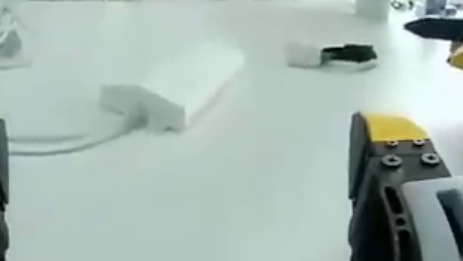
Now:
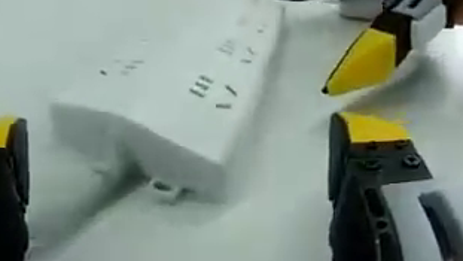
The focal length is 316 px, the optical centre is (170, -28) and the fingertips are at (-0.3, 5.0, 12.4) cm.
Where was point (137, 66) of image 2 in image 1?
[163, 84]
